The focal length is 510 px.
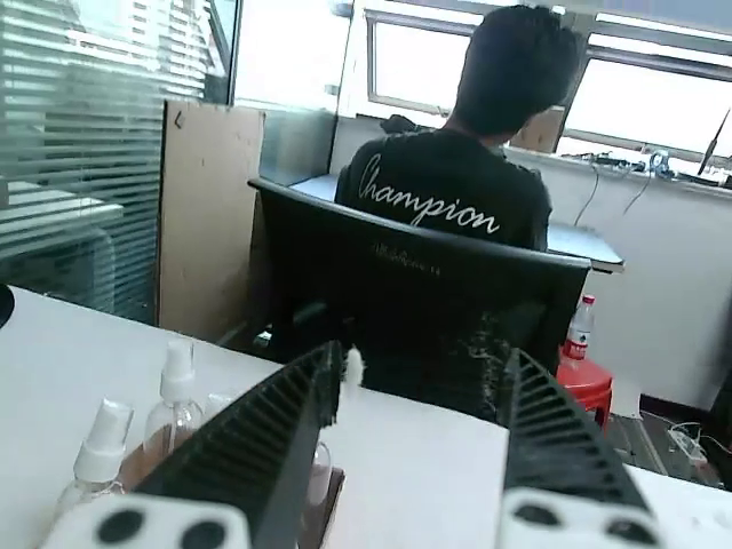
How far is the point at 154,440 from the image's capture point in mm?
361

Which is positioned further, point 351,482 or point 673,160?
point 673,160

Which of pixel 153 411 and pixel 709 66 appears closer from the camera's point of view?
pixel 153 411

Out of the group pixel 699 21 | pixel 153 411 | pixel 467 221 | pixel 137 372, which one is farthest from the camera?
pixel 699 21

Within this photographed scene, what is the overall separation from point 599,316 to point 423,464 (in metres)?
1.980

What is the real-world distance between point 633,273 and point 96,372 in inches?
83.58

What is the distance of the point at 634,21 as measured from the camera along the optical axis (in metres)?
1.928

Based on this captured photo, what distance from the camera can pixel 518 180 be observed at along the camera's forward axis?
2.490 ft

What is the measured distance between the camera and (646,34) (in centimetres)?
196.7

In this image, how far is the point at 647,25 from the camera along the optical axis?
1951mm

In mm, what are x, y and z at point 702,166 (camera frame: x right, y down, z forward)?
(1306, -432, 2060)

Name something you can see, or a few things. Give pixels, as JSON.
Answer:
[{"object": "black chair", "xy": [413, 297]}]

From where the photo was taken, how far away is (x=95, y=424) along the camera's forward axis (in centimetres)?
27.7

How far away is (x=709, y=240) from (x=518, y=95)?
5.506ft

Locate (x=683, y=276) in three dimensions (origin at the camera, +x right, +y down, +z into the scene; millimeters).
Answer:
(1248, 5, 2094)

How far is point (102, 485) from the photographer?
0.287 m

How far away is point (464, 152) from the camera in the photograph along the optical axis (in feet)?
2.557

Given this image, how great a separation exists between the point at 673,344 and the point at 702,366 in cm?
14.6
